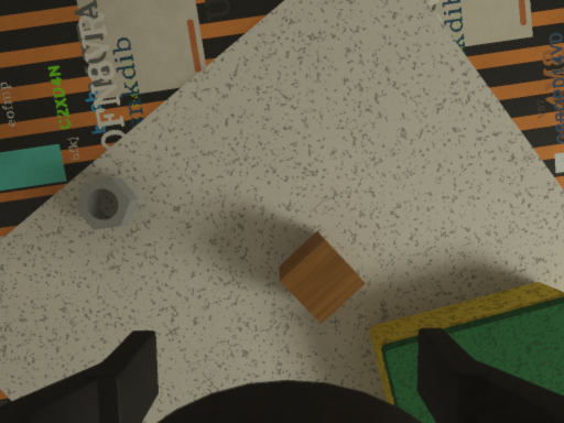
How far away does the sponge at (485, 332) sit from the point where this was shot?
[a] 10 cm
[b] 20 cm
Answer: [b]
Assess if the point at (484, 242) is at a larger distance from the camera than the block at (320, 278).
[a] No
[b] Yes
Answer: [b]
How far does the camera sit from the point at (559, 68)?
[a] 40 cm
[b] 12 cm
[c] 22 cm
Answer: [c]
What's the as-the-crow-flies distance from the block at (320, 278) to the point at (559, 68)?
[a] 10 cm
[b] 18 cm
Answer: [b]
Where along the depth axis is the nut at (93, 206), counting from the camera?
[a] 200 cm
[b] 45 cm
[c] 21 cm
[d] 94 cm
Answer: [c]
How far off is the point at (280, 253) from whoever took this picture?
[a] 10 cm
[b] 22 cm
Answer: [b]
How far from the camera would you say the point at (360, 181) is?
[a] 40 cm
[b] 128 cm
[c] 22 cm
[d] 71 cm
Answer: [c]
